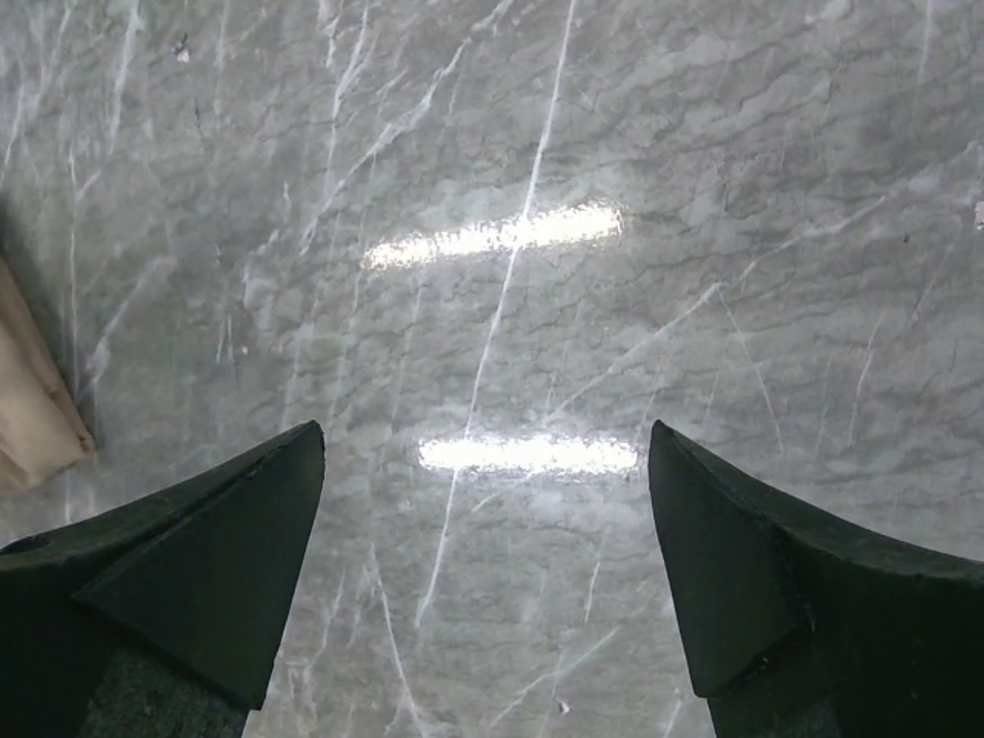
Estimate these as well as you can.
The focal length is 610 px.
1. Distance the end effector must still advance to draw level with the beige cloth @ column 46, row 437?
About 13.0 cm.
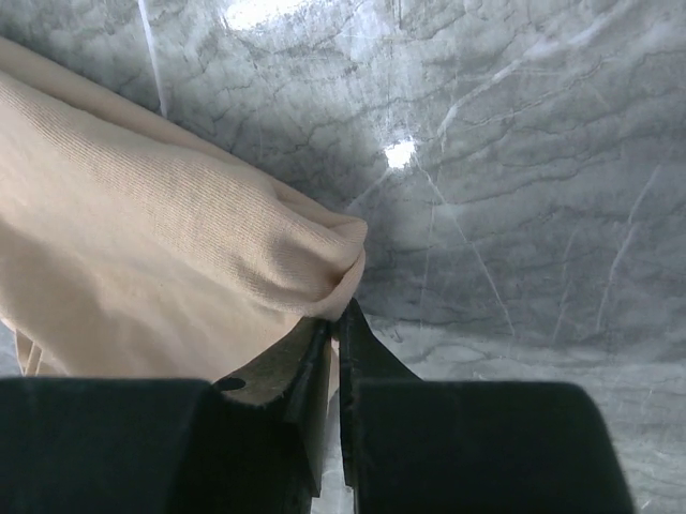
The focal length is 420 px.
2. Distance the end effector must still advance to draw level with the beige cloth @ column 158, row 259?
About 1.6 cm.
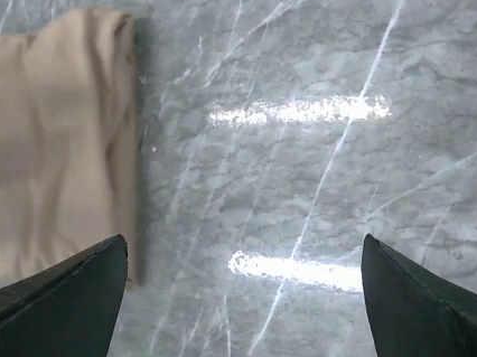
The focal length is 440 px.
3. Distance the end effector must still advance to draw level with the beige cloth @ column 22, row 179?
About 16.2 cm.
